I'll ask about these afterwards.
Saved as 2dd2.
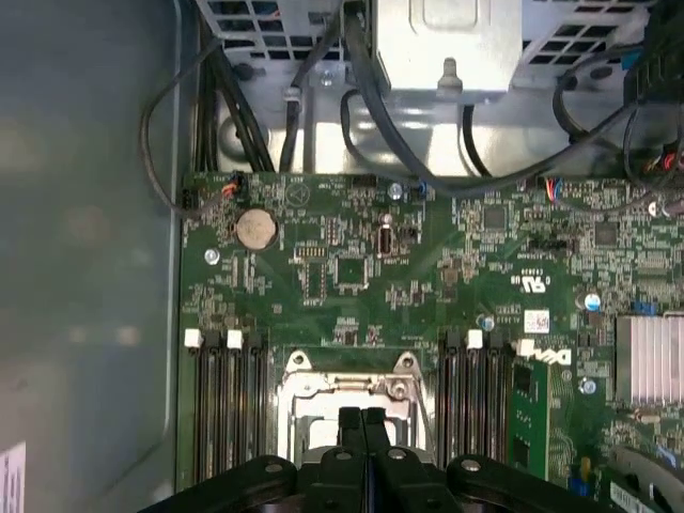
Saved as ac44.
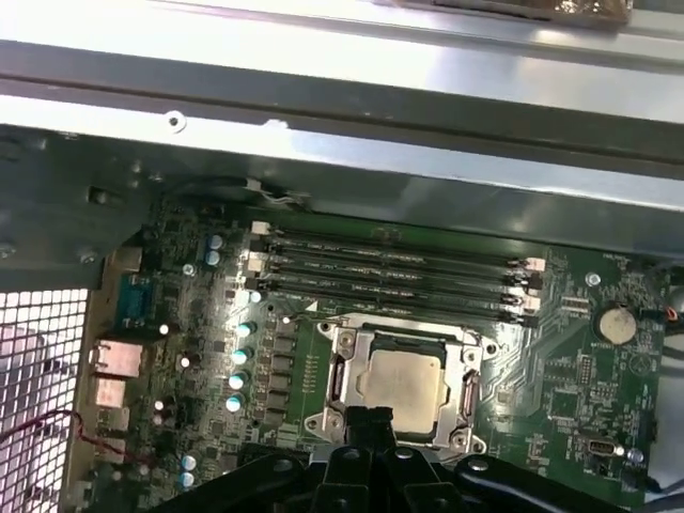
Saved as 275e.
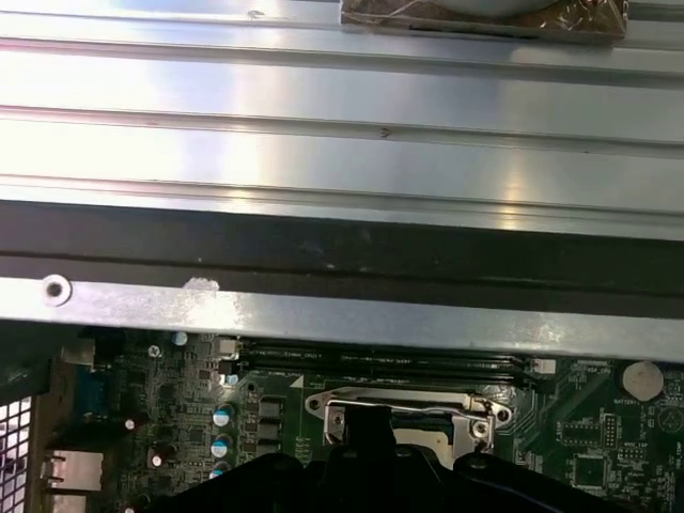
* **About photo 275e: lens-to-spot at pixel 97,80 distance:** 242 mm
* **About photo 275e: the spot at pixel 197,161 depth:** 242 mm
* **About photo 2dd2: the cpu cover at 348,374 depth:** 212 mm
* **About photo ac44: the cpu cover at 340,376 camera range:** 235 mm
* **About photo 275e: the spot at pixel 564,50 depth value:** 243 mm
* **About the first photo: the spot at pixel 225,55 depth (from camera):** 222 mm
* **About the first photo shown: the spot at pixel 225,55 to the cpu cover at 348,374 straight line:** 178 mm
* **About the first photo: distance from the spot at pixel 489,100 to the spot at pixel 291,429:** 173 mm
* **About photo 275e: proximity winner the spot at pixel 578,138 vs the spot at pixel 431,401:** the spot at pixel 431,401
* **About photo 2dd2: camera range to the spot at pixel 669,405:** 215 mm
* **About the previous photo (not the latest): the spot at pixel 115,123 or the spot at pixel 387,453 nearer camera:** the spot at pixel 115,123
